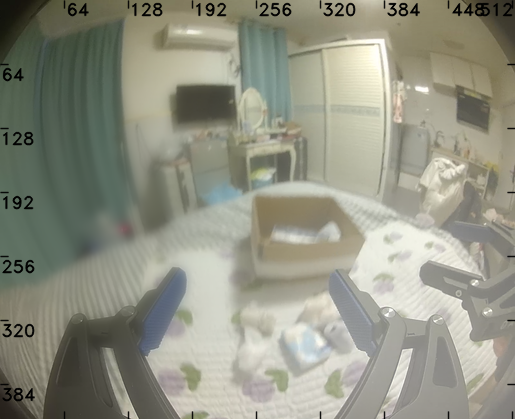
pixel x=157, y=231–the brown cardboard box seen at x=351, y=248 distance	0.499 metres
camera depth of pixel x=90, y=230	1.314 metres
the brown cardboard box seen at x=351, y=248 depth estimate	0.348 metres
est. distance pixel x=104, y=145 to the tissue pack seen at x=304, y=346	2.115 metres
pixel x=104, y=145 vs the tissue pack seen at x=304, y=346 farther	pixel x=104, y=145
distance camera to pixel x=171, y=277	0.092 metres
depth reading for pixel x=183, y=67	1.557 metres
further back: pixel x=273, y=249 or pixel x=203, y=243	pixel x=203, y=243
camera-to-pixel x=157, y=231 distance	0.523 metres
